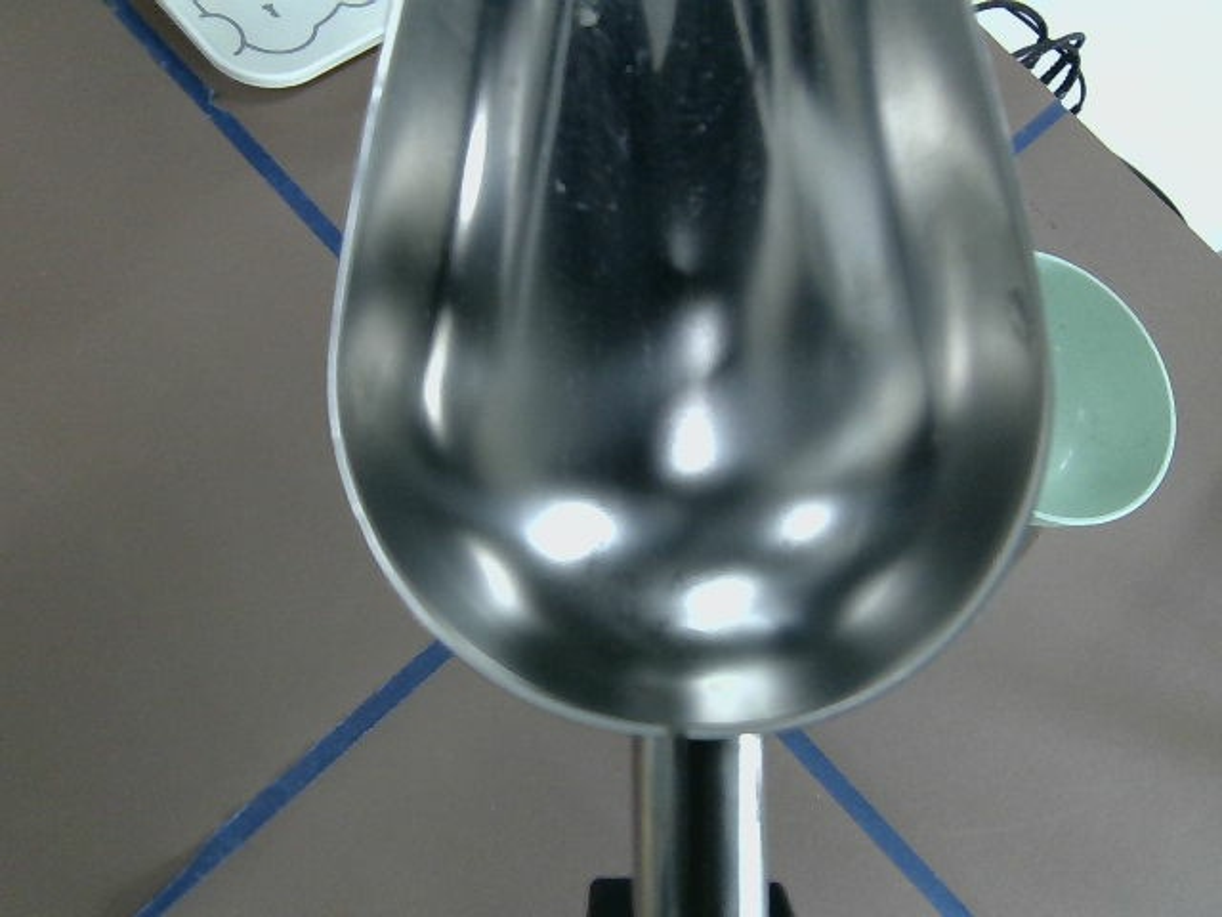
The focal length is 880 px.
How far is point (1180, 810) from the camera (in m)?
0.411
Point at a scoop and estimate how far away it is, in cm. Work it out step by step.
Location: (690, 392)
Edges: (340, 458), (1041, 458)
Span in the image = 1041 − 340 = 701 px
Physical span ≈ 11.0 cm
Depth = focal length × physical span / span in the image = 880 × 11.0 / 701 = 13.8 cm
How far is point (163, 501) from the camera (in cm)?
35.4
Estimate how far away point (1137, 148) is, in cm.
57.7
